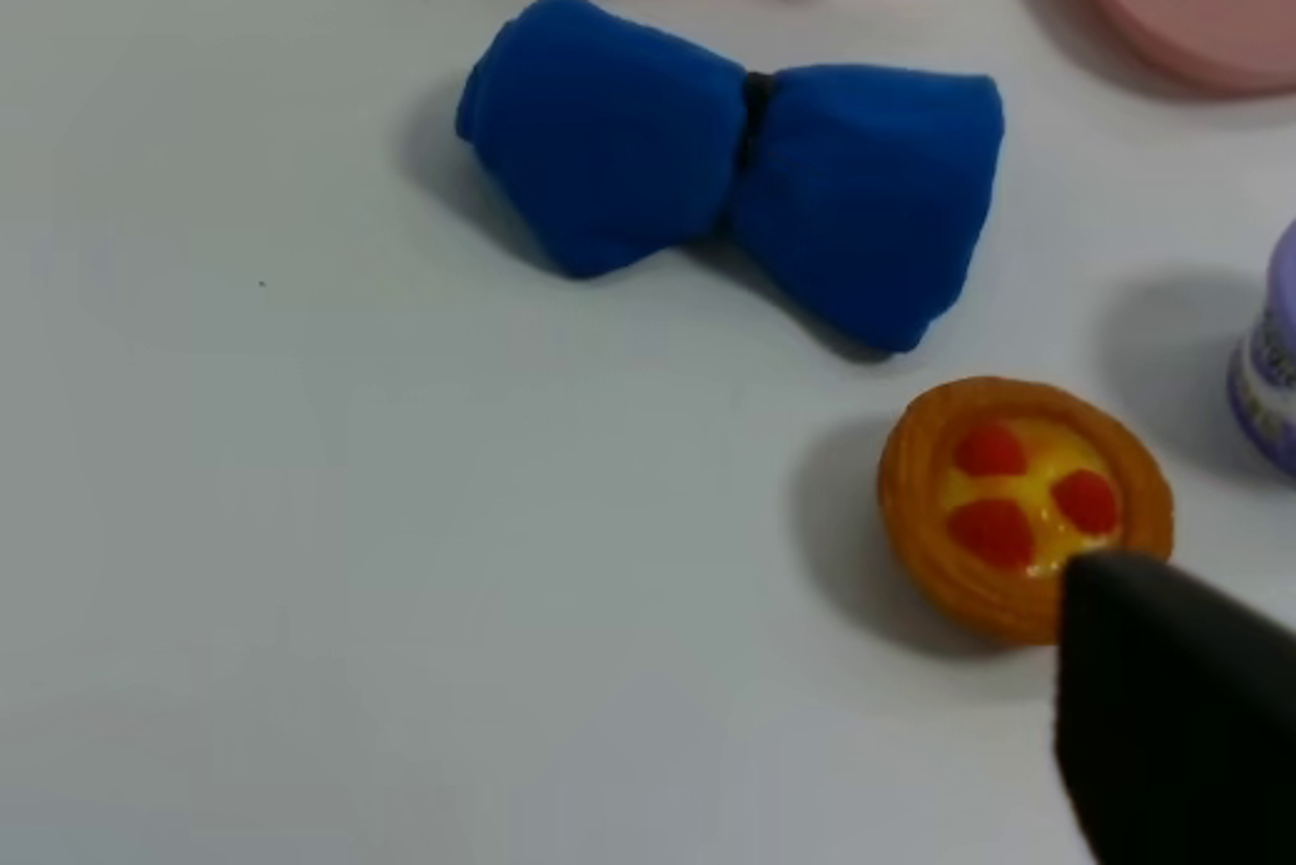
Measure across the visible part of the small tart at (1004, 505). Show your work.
Real span ≈ 7.0 cm
Opposite edges: (910, 577), (1115, 422)
Apparent span = √((1115 − 910)² + (577 − 422)²) = 257 px
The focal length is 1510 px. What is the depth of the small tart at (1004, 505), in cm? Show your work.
Depth = focal length × real span ÷ apparent span = 1510 × 7.0 ÷ 257 = 41.1 cm
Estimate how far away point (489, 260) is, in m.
0.495
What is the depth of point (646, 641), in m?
0.406
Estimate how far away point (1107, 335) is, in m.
0.468
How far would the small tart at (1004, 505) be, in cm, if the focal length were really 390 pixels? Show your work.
Depth = focal length × real span ÷ apparent span = 390 × 7.0 ÷ 257 = 10.6 cm
